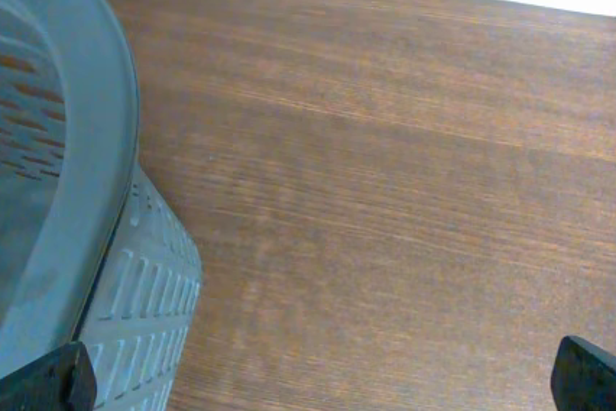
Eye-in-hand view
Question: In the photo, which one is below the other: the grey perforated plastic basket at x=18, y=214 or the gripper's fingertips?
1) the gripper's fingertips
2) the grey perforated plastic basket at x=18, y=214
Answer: 1

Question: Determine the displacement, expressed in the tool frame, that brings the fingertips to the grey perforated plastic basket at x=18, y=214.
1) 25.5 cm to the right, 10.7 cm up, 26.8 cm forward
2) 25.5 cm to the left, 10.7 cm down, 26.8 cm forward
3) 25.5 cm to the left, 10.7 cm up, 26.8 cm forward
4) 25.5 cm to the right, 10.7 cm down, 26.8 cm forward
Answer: 2

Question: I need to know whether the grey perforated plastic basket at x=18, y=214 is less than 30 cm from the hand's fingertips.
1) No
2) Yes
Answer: 1

